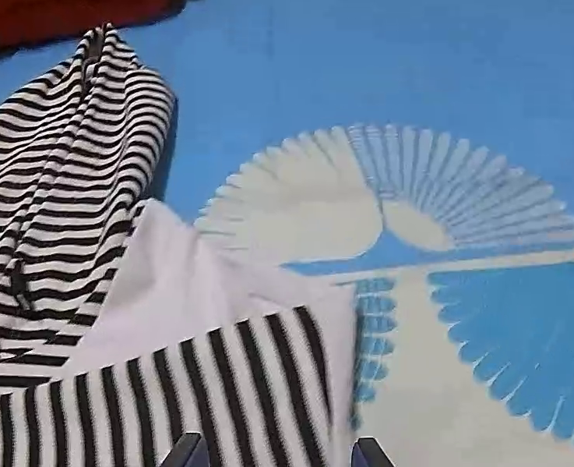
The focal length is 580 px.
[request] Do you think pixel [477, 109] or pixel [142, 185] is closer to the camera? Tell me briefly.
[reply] Pixel [142, 185].
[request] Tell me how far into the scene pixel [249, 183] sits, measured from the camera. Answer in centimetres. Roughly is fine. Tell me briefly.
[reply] Estimated at 43 cm.
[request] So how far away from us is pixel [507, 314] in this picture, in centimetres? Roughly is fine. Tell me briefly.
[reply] That's 32 cm.
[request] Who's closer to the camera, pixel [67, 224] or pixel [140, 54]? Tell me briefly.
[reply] That would be pixel [67, 224].
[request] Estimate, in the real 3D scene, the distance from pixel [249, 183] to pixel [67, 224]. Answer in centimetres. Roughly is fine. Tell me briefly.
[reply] I get 14 cm.
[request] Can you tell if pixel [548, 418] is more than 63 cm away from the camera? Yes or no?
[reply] No.
